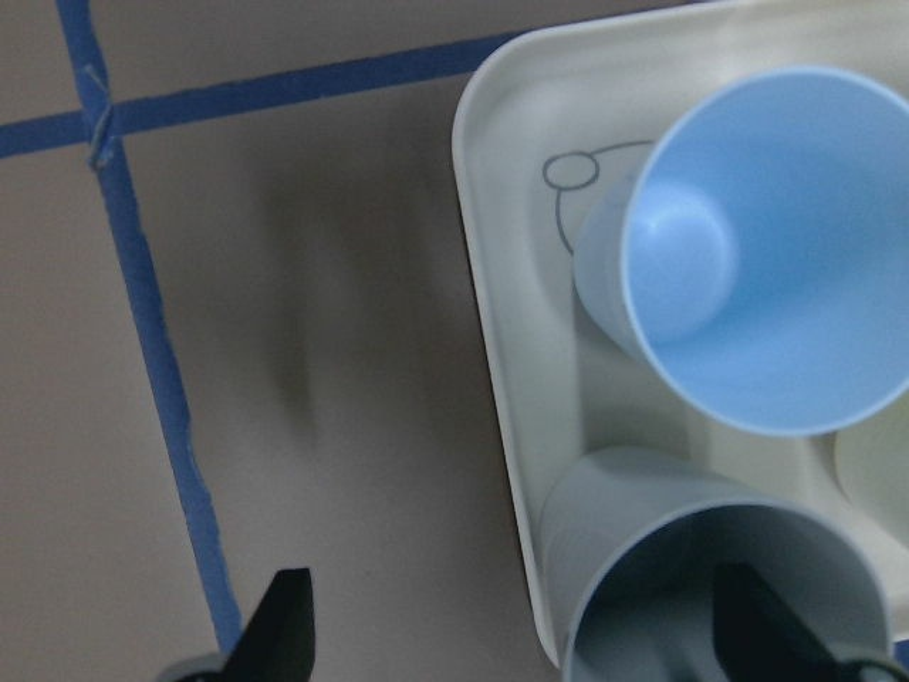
Q: Should you shift left or right to be lined up with the cup at pixel column 743, row 269? Return JSON.
A: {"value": "right"}
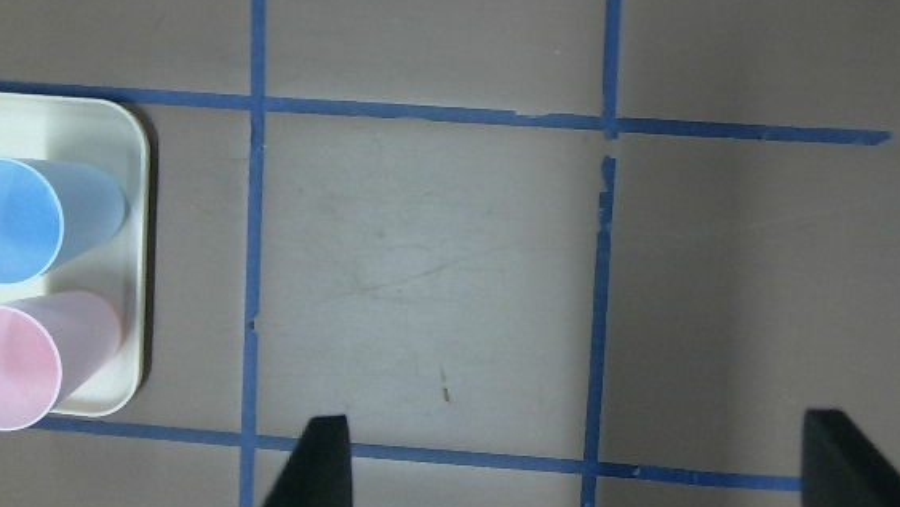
Q: Should you shift left or right to be lined up with the cup at pixel column 59, row 207? Return JSON.
A: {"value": "left"}
